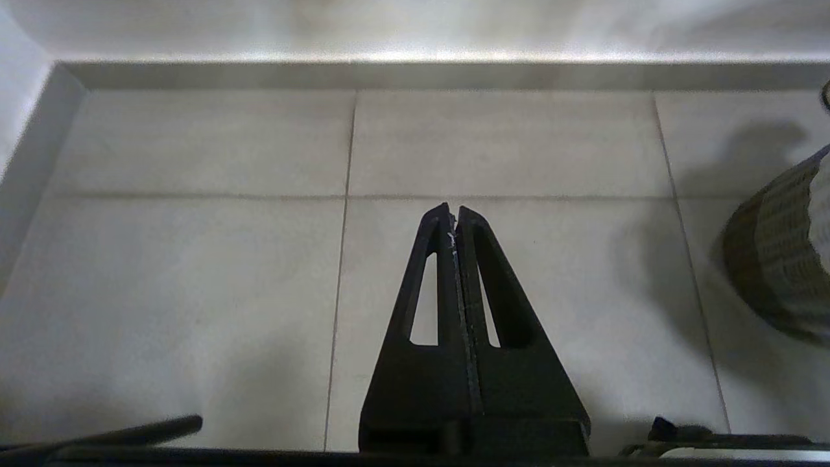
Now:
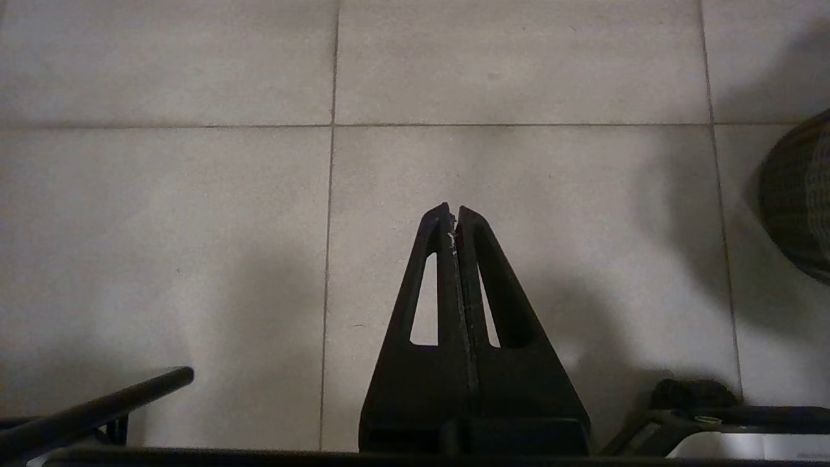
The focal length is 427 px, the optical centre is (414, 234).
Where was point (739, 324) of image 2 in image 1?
[722, 377]
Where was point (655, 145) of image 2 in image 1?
[628, 215]
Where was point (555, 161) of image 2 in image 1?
[540, 228]
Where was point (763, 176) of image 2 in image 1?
[725, 241]
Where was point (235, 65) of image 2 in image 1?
[265, 147]
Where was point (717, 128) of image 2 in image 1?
[680, 202]
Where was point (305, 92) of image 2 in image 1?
[324, 169]
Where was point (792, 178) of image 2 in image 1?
[747, 239]
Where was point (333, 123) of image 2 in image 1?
[347, 195]
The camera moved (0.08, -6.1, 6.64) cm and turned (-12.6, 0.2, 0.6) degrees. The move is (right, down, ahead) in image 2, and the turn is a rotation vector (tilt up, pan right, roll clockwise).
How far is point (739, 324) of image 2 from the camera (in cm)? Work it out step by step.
In image 1: (722, 377)
Lens distortion: small
Corrected for the turn = (722, 377) rotated by (12.6, -0.2, -0.6) degrees = (707, 275)
Disparity in y = 275 - 324 = -49 px
Pixels from centre = 275 - 234 = 41 px
Depth = (focal length * move down - pixels from centre * move ahead) / disparity = (427 * (-6.1) - 41 * 6.64) / (-49) = (-2604.7 - 272.24) / (-49) = -2876.94 / (-49) = 58.7 cm
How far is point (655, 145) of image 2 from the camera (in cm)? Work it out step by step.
In image 1: (628, 215)
Lens distortion: small
Corrected for the turn = (628, 215) rotated by (12.6, -0.2, -0.6) degrees = (633, 116)
Disparity in y = 116 - 145 = -29 px
Pixels from centre = 116 - 234 = -118 px
Depth = (focal length * move down - pixels from centre * move ahead) / disparity = (427 * (-6.1) - (-118) * 6.64) / (-29) = (-2604.7 - (-783.52)) / (-29) = -1821.18 / (-29) = 62.8 cm
